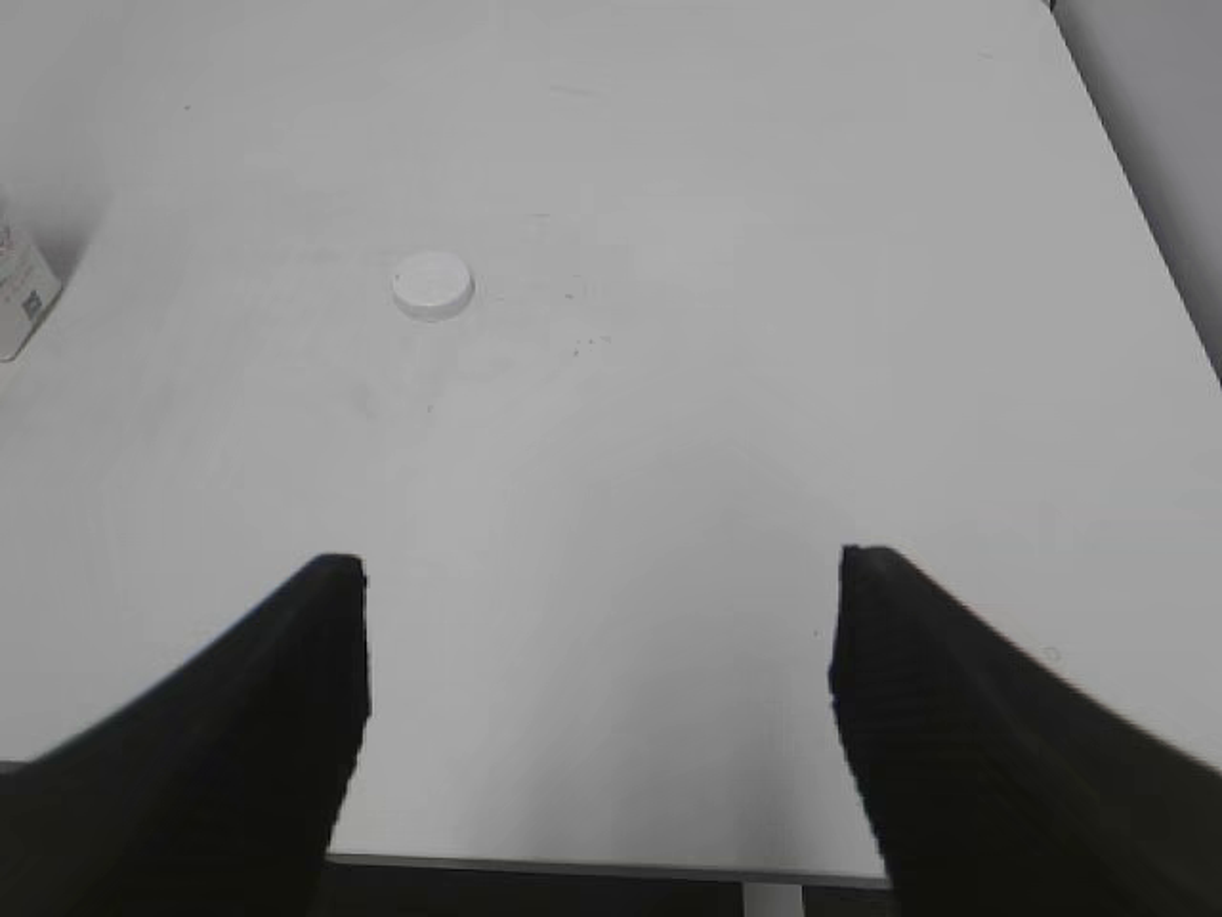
If the image were rotated 90 degrees clockwise, would the cap seen at <434, 285> be above or below the bottle seen at <21, 287>?
1. above 2. below
Answer: 2
Is it accurate to tell a viewer of this photo that the bottle seen at <21, 287> sits on the right side of the cap seen at <434, 285>?
1. no 2. yes
Answer: 1
